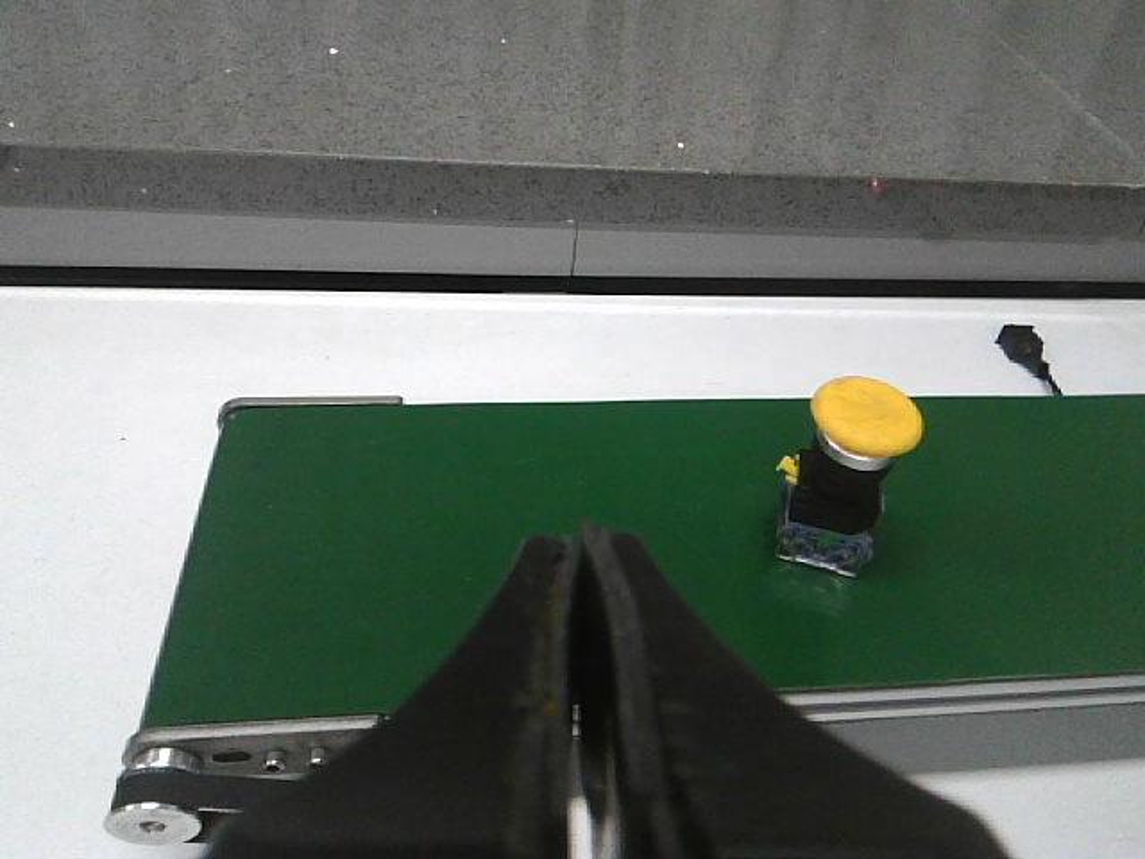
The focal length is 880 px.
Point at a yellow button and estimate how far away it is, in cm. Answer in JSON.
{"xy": [865, 416], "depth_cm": 31.4}
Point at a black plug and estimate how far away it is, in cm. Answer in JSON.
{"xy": [1020, 340], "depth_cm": 58.1}
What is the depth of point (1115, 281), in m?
0.63
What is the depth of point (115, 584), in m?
0.40
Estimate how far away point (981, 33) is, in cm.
76.1
